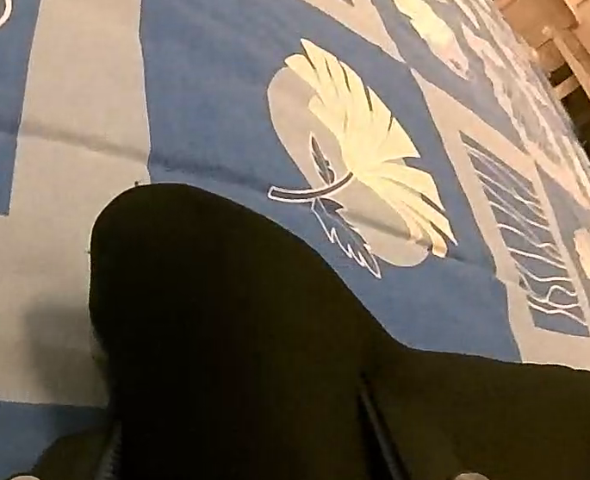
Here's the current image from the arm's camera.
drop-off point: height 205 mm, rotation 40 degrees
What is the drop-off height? The drop-off height is 205 mm.
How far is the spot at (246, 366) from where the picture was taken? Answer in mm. That's 93 millimetres.
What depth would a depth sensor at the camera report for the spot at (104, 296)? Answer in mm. Somewhere near 106 millimetres.
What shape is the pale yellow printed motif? It is shaped like a fan-like flower or leaf with jagged petals.
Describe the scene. A dark, smooth item lies in front of a blue and grey patterned fabric. The fabric has pale yellow flower-like prints and panels of wavy lines. Something brownish is partly visible in the top right corner.
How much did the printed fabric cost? Can't tell from the photo.
